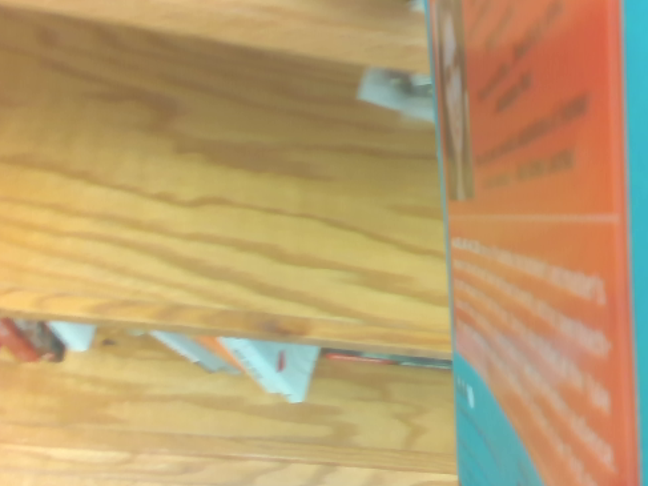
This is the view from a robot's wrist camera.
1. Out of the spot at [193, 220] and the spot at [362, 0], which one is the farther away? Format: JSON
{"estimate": "spot at [193, 220]"}
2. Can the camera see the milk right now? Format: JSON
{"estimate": false}
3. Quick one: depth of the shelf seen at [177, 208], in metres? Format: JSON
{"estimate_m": 0.665}
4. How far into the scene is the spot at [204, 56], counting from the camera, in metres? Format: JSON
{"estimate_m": 0.735}
